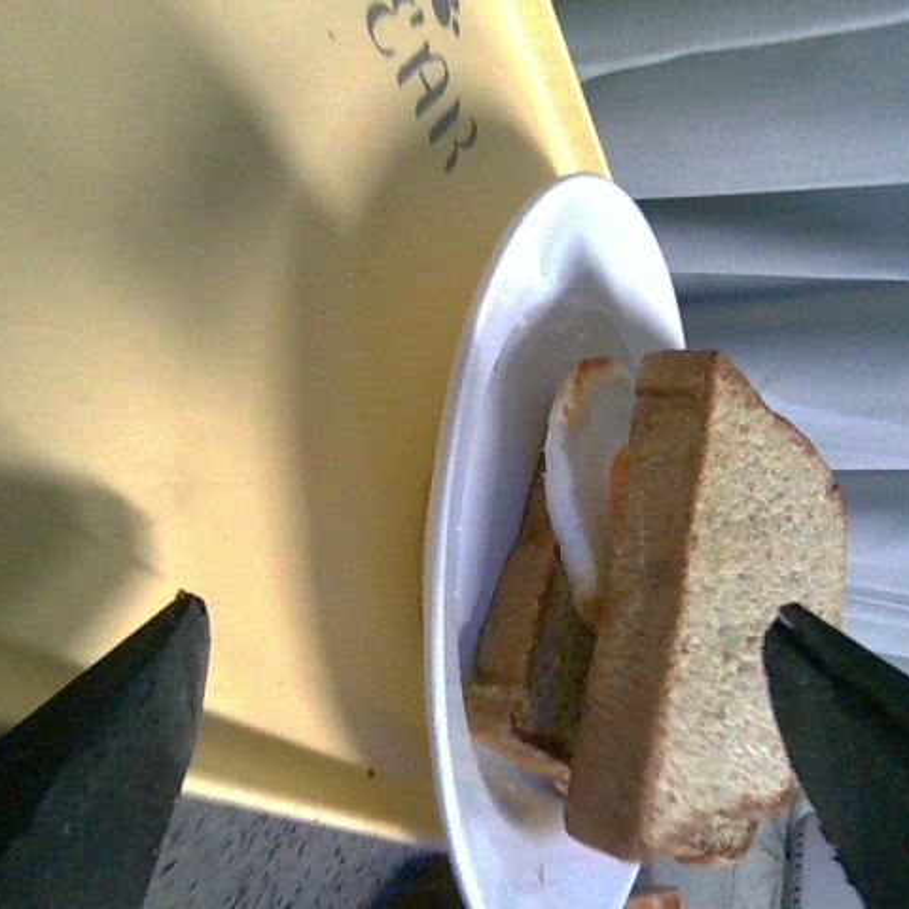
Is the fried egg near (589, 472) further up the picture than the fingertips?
Yes.
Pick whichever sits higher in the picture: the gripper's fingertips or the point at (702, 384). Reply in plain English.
The point at (702, 384) is higher in the picture.
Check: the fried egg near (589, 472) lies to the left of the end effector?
No
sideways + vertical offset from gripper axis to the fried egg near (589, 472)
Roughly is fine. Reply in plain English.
To center the fried egg near (589, 472) on the tool axis, the gripper moves 3 cm to the right and 3 cm down.
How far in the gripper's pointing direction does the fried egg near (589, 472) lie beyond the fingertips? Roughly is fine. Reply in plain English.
Only counting the approach direction, the fried egg near (589, 472) is forward of the fingertip plane by 9 cm.
